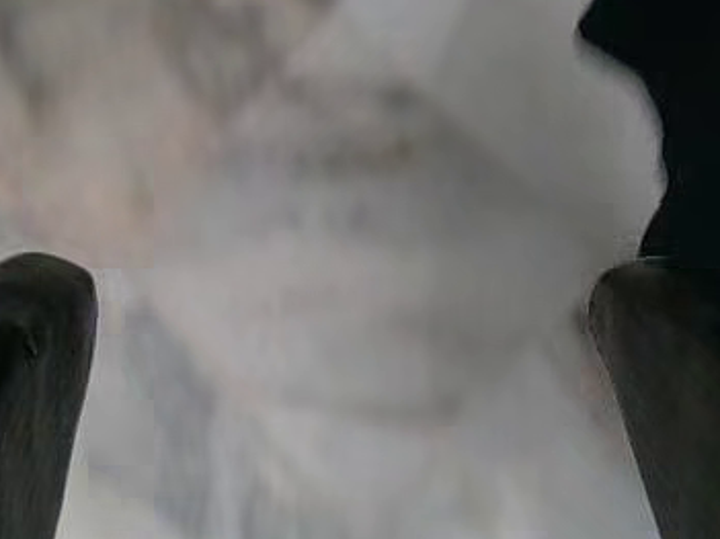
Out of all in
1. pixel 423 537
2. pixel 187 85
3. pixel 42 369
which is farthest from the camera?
pixel 187 85

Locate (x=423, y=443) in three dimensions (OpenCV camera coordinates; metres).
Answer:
(0.050, 0.140, 0.686)

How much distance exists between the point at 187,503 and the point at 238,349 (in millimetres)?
130

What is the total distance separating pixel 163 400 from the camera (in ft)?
2.249

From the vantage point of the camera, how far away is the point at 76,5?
2.647 ft

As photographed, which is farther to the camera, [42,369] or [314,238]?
[314,238]

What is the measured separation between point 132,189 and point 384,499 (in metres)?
0.351

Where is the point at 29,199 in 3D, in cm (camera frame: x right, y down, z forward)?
(-30.4, -6.4, 74.2)

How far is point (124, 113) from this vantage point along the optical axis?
0.774 m

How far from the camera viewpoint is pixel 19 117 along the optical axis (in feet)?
2.522

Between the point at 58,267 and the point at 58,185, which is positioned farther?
the point at 58,185

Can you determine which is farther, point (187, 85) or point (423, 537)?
point (187, 85)

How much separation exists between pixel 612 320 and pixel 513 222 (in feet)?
2.235

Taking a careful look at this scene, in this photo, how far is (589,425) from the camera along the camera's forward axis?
699 mm

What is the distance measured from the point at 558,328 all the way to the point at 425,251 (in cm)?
13.1

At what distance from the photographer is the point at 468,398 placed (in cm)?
70.1

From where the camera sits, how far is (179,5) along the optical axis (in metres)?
0.812

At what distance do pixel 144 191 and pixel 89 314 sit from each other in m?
0.677

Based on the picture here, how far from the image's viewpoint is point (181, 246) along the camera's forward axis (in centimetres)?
73.1

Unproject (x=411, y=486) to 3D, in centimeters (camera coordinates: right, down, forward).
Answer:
(3.9, 17.2, 67.5)

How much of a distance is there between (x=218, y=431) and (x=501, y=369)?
24.0 centimetres

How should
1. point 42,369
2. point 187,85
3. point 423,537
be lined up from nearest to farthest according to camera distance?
point 42,369
point 423,537
point 187,85

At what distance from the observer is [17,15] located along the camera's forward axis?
80.1 cm
